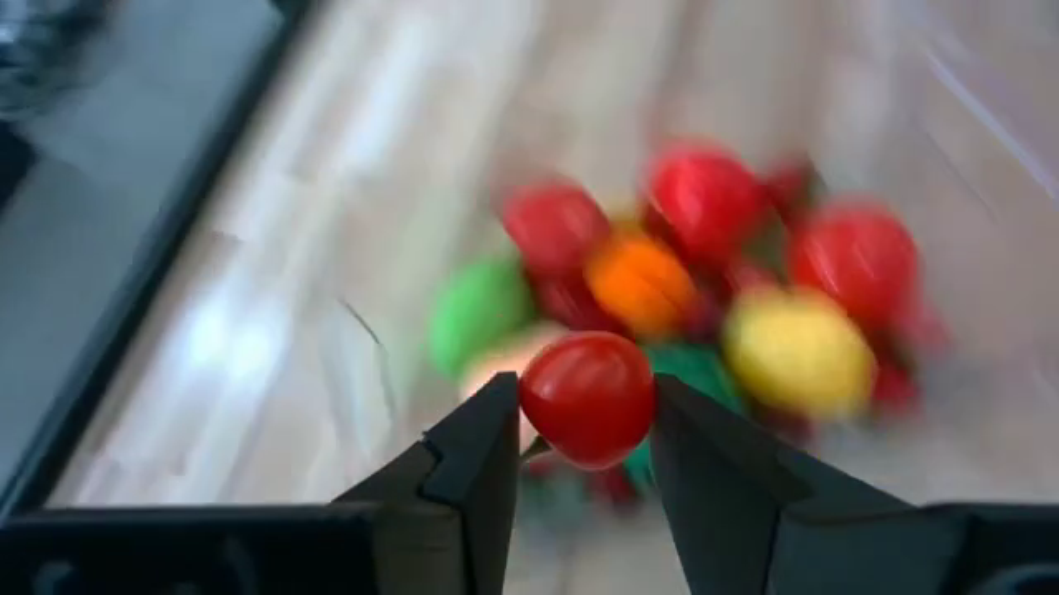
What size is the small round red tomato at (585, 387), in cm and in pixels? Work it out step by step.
Real size ≈ 2.4 cm
Endpoints: (546, 348), (640, 442)
Size in the image = √((640 - 546)² + (442 - 348)²) = 133 px
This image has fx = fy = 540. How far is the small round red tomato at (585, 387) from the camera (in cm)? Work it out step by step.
Distance from the camera = focal length × real size / size in the image = 540 × 2.4 / 133 = 9.7 cm
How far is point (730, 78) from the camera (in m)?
0.325
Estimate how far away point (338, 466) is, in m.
0.307
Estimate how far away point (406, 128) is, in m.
0.387
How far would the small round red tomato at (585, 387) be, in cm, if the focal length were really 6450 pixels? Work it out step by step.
Distance from the camera = focal length × real size / size in the image = 6450 × 2.4 / 133 = 116.4 cm
